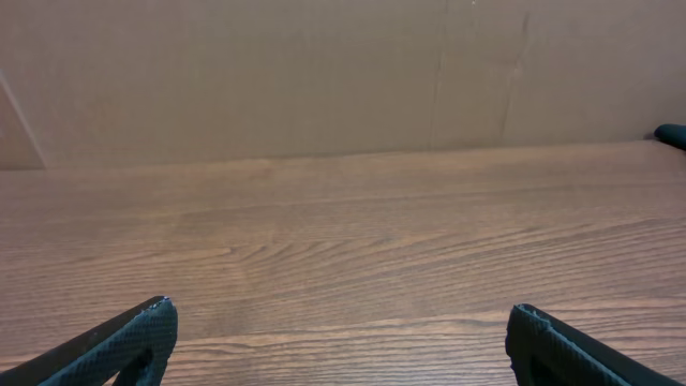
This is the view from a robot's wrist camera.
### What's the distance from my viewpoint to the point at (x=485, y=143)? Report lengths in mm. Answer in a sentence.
Seen from the camera, the point at (x=485, y=143) lies at a depth of 662mm.

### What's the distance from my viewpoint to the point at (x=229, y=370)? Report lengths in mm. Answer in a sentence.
Seen from the camera, the point at (x=229, y=370) lies at a depth of 265mm.

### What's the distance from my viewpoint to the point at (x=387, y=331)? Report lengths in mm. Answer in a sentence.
Seen from the camera, the point at (x=387, y=331) lies at a depth of 295mm.

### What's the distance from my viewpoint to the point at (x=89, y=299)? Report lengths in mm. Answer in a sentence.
Seen from the camera, the point at (x=89, y=299) lies at a depth of 328mm.

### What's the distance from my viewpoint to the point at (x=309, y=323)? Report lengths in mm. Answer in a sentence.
Seen from the camera, the point at (x=309, y=323) lies at a depth of 304mm.

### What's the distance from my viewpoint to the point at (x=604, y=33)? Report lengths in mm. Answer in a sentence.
Seen from the camera, the point at (x=604, y=33) lies at a depth of 588mm.

